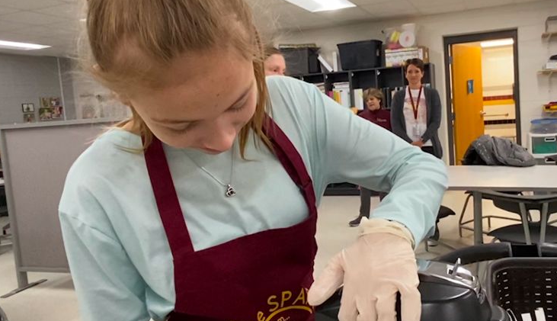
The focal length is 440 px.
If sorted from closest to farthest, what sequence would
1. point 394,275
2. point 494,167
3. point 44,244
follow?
point 394,275, point 494,167, point 44,244

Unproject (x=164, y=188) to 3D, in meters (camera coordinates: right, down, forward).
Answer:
(-0.17, 0.04, 0.72)

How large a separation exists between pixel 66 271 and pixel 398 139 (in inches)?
135

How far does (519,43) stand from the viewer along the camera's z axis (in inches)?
215

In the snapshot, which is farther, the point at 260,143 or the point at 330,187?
the point at 330,187

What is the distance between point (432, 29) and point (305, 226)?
601 cm

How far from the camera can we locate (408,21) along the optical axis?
6.15 meters

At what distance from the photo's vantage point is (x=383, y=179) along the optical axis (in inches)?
34.4

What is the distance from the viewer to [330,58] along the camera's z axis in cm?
684

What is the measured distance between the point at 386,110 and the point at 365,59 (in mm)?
1460

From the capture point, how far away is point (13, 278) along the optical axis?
4261mm

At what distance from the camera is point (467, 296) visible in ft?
1.44

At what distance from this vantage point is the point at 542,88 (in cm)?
539

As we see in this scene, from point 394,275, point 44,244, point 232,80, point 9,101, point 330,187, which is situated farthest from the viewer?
point 9,101

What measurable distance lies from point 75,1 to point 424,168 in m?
0.63

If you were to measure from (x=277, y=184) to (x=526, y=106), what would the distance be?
5883 millimetres

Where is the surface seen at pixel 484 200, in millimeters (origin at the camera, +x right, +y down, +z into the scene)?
(2408, 469, 4835)

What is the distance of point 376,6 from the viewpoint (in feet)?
17.9

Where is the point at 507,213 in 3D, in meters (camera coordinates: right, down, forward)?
(2.50, 0.59, 4.49)

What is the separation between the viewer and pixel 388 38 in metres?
6.21

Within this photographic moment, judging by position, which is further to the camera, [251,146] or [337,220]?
[337,220]

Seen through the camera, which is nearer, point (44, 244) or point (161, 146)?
point (161, 146)

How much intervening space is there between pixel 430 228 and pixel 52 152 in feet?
11.2
